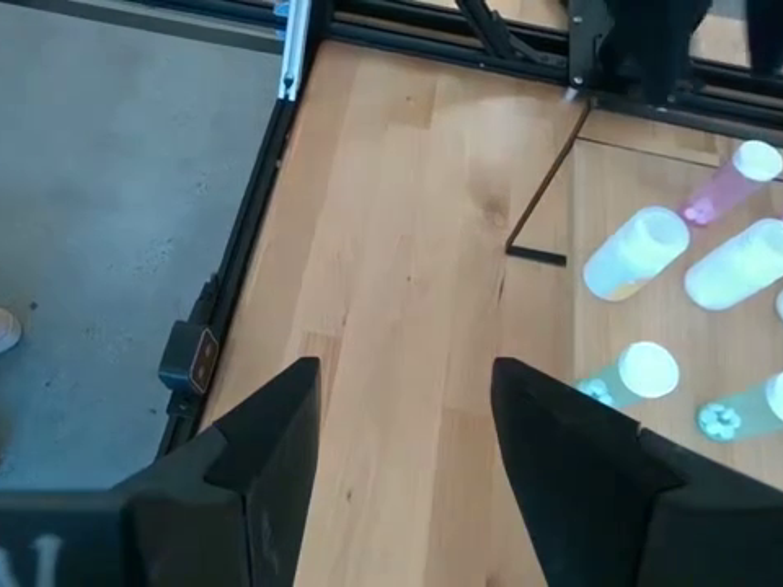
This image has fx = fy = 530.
Suppose the picture were reflected as in a mirror. Where would the gripper sit relative to the pink-tinged bottle located at (754, 165), right or left? Format: JSON

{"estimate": "right"}

Suppose a haze effect is added that grows stronger toward the bottom of the picture; which of the pink-tinged bottle located at (754, 165) or the white cap located at (650, 372) looks hazier? Format: JSON

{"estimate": "the white cap"}

